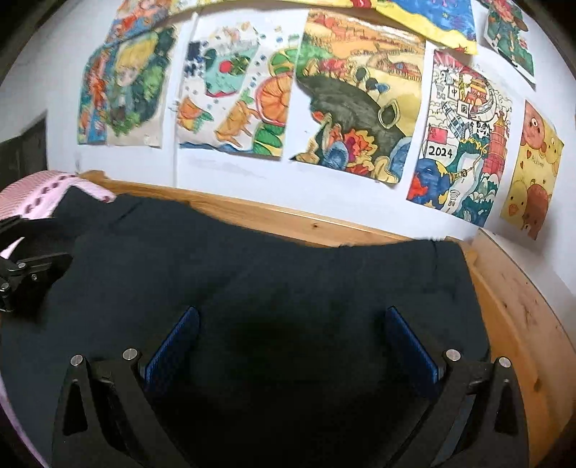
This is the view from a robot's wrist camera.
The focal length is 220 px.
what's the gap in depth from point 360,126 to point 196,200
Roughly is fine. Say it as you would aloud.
Seven centimetres.
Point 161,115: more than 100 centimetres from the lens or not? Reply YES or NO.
NO.
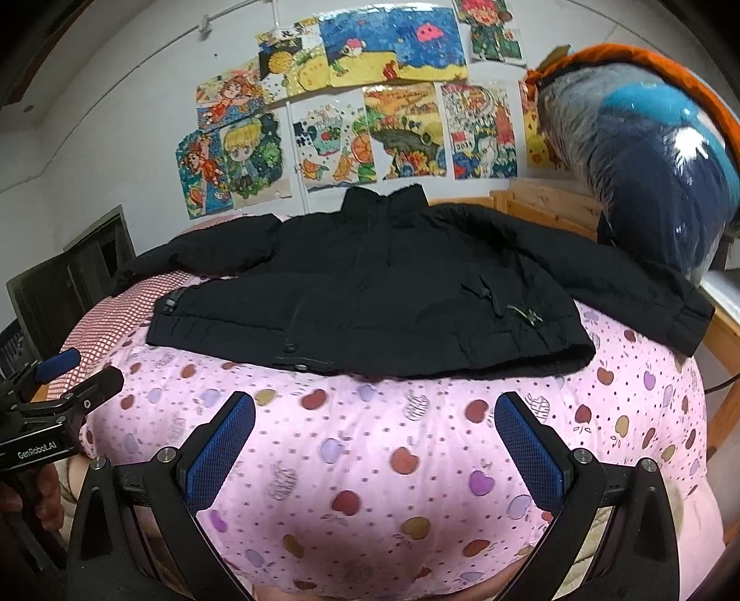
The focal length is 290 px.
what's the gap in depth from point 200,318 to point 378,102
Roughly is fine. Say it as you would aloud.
Fifty-one centimetres.
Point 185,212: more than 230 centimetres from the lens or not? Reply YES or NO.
NO.
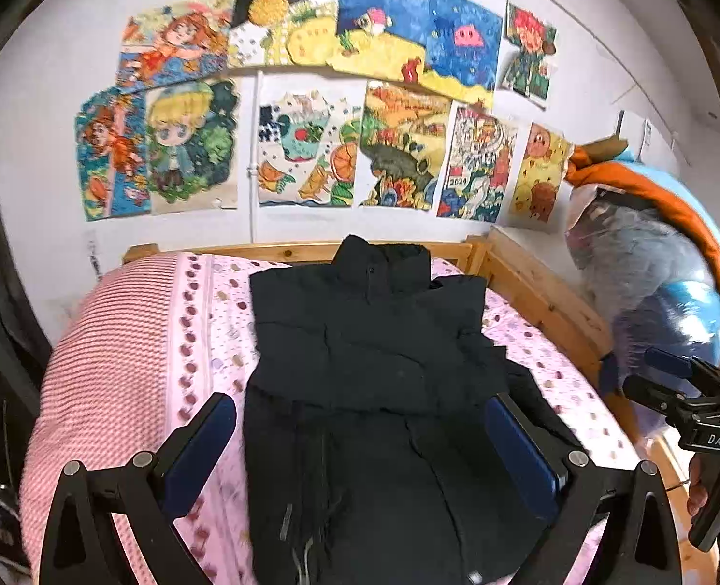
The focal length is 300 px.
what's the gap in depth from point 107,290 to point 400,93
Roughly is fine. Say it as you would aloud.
Twenty-seven centimetres.
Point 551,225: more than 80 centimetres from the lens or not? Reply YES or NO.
YES.
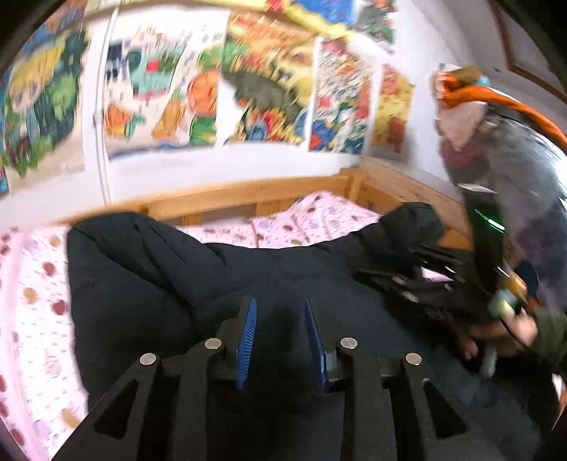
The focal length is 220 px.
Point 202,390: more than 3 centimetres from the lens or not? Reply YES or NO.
YES.
